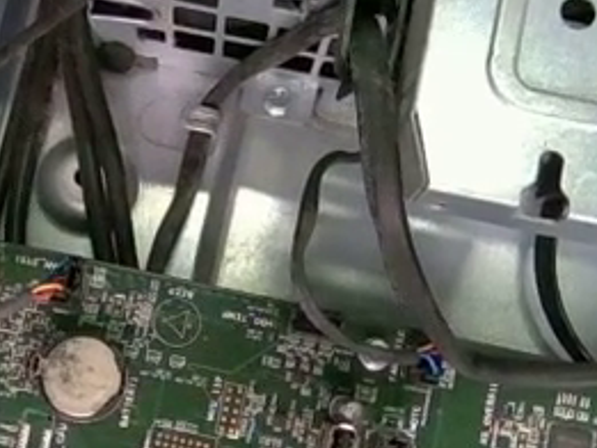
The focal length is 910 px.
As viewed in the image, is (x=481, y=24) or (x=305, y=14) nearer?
(x=481, y=24)

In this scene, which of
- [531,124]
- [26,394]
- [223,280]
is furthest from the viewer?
[223,280]

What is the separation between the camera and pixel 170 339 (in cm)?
22.7

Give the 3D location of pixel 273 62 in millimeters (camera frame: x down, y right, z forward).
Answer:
(-40, -7, 239)

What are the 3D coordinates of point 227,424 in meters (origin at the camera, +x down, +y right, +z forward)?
(0.050, -0.017, 0.223)

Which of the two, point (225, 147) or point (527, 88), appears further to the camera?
point (225, 147)

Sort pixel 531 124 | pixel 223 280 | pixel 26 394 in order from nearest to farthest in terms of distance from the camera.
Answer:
pixel 531 124 → pixel 26 394 → pixel 223 280

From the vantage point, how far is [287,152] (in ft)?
0.846

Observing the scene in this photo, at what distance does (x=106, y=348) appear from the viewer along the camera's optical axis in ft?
0.718

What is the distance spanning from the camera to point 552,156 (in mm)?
161

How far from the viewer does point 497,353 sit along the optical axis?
0.240 m

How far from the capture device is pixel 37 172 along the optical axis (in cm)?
25.0

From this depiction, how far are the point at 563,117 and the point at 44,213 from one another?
0.142 m

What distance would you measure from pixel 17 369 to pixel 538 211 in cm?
13.1

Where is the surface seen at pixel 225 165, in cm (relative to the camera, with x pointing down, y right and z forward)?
(-1.6, -2.1, 25.5)

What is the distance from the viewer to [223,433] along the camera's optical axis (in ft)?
0.731

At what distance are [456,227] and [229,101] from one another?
0.232 ft

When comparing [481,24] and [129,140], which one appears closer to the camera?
[481,24]

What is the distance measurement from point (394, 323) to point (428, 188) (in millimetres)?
94

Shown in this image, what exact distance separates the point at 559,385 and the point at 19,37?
156 millimetres

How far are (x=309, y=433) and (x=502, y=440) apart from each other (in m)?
0.048

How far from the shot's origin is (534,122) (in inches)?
6.38

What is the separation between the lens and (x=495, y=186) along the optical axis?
0.522ft
